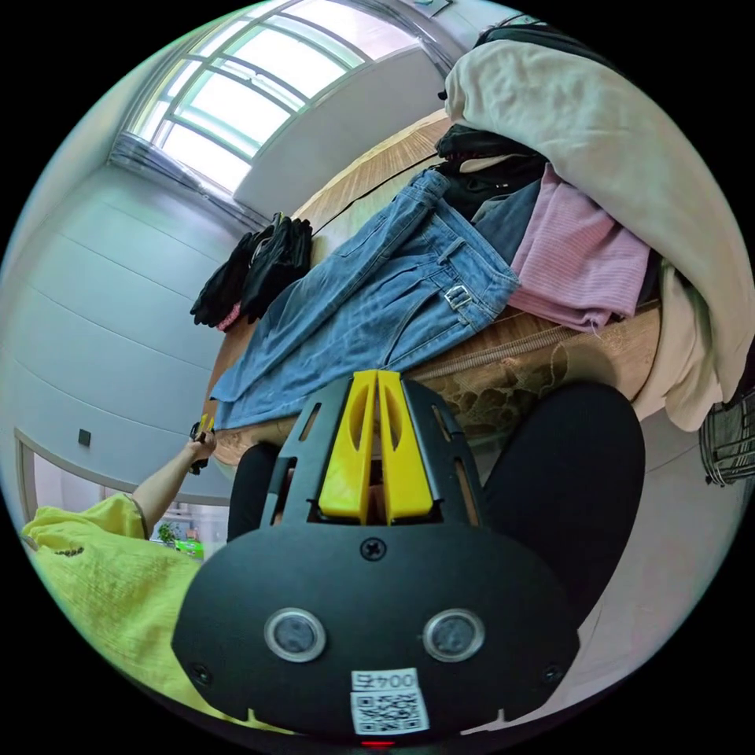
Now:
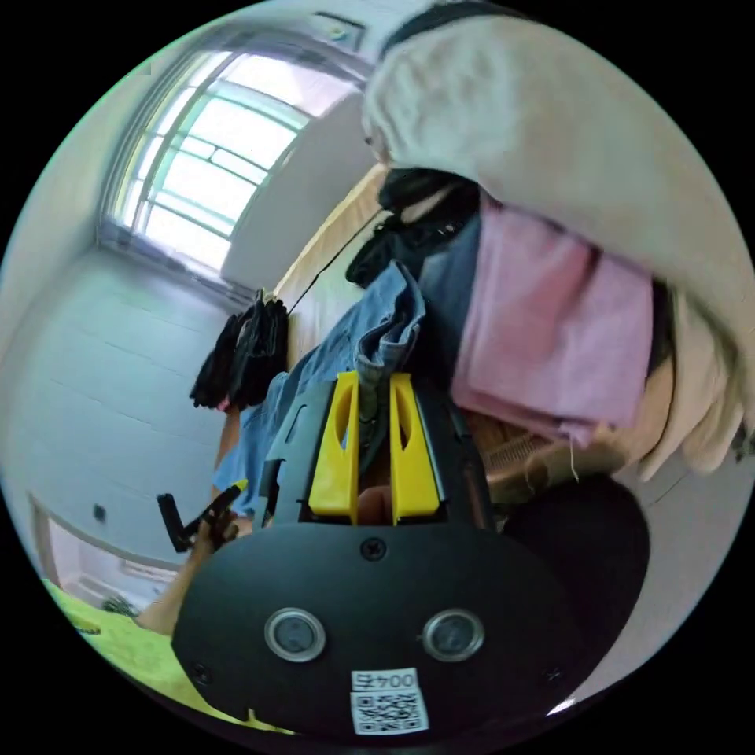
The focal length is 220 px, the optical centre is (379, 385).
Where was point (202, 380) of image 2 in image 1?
[208, 294]
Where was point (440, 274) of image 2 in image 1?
[496, 213]
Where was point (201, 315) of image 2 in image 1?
[208, 236]
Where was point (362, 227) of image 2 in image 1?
[408, 167]
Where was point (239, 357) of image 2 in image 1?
[256, 269]
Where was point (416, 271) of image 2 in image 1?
[472, 209]
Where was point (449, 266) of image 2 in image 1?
[506, 208]
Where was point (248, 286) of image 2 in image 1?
[260, 212]
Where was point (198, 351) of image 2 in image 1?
[200, 272]
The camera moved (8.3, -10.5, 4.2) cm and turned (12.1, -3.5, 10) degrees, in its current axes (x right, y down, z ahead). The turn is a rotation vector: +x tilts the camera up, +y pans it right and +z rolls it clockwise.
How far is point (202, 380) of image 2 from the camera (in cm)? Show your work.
Same point in image 1: (208, 294)
Lens distortion: too large to triangulate
Depth: about 108.7 cm
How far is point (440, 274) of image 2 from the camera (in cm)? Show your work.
Same point in image 1: (496, 213)
Lens distortion: too large to triangulate
Depth: about 27.6 cm
